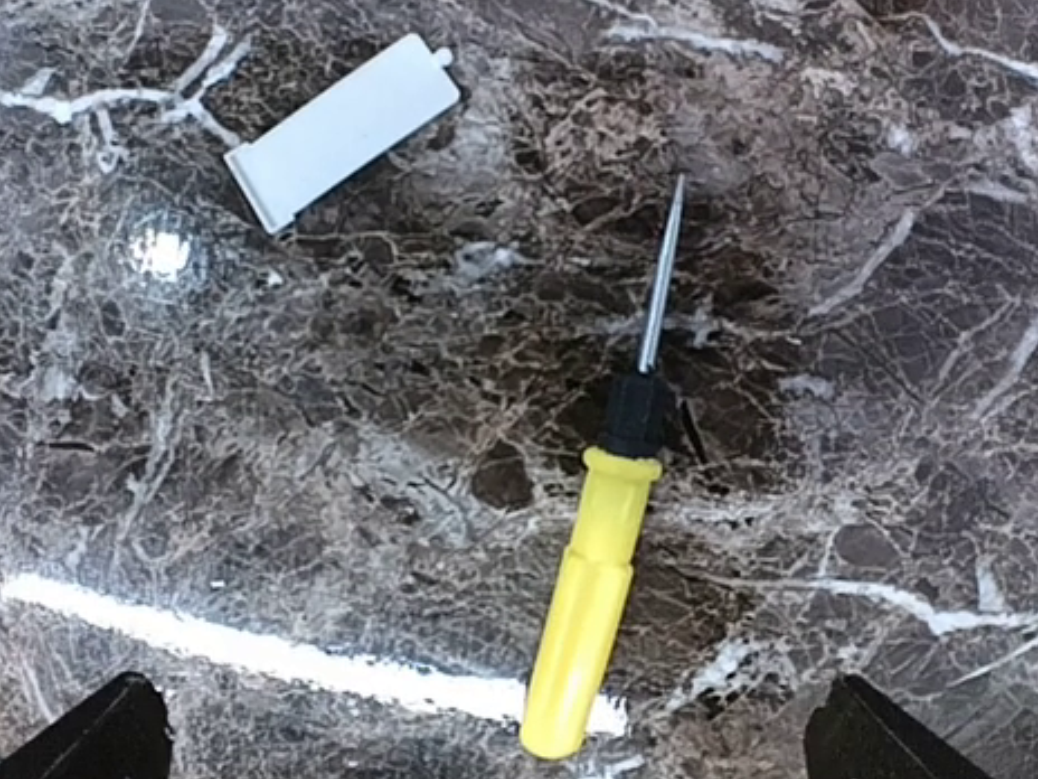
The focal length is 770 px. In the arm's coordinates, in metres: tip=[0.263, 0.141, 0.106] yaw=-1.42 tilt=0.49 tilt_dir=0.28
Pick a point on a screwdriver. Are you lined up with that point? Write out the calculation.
Screwdriver: pixel (591, 587)
Going straight down, the gripper lands at: (520, 560)
Gap right in the picture ≈ 0.018 m
Gap up in the picture ≈ -0.002 m
Picture right, in the arm's axes = (cos(yaw), sin(yaw)) = (cos(-1.42), sin(-1.42)) = (0.150, -0.989)
Picture up, in the arm's axes = (-sin(yaw), cos(yaw)) = (0.989, 0.150)
Move = gap right * picture right + gap up * picture up = 0.018 * (0.150, -0.989) + (-0.002) * (0.989, 0.150) = (0.001, -0.018) m
Goal = tip + move = (0.263, 0.141) + (0.001, -0.018) = (0.264, 0.123) m
Distance to move = sqrt(0.001^2 + (-0.018)^2) = 0.018 m
Lined up (within 0.02 m)? 0.018 < 0.02, so yes
